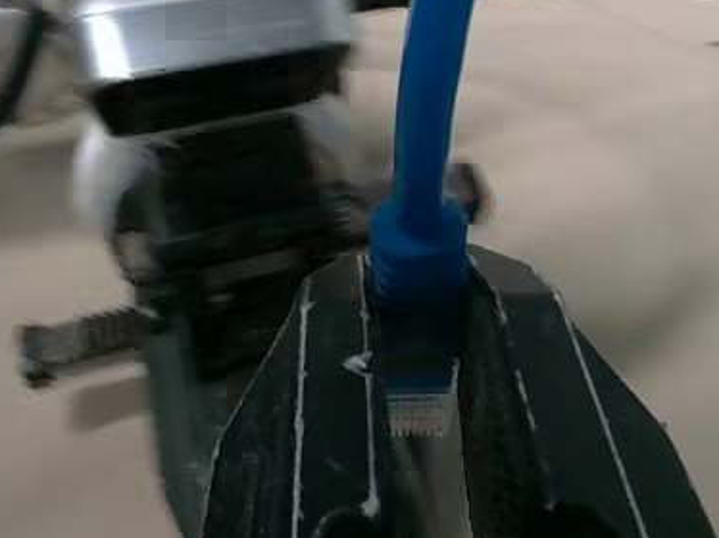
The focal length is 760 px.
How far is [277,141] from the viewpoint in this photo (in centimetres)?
15.6

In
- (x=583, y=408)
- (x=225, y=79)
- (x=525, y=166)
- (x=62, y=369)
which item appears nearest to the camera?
(x=583, y=408)

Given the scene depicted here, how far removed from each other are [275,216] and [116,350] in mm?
49

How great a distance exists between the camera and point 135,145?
153 millimetres

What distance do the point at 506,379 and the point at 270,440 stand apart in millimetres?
22

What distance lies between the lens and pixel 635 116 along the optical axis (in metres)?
0.26

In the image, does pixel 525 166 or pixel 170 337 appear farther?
pixel 525 166

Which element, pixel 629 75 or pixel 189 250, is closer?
pixel 189 250

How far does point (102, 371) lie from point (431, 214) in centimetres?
12.8

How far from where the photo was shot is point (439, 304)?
0.282 feet

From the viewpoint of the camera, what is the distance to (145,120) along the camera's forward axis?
12.9cm

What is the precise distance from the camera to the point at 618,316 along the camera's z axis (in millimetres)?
190

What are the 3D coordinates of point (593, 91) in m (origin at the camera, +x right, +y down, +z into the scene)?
(0.085, -0.065, 0.274)

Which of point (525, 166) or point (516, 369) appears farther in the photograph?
point (525, 166)

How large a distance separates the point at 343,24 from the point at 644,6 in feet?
0.84

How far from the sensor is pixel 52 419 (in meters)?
0.17

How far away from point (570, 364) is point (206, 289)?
0.10m

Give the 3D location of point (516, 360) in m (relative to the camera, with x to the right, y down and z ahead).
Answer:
(0.014, 0.008, 0.071)

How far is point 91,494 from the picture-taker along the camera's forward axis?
0.519 ft

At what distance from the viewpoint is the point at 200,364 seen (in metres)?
0.16

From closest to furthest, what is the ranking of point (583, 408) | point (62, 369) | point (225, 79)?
point (583, 408)
point (225, 79)
point (62, 369)

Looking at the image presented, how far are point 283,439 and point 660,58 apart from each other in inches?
10.86

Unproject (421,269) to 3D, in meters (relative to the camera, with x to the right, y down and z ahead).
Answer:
(0.007, 0.000, 0.083)
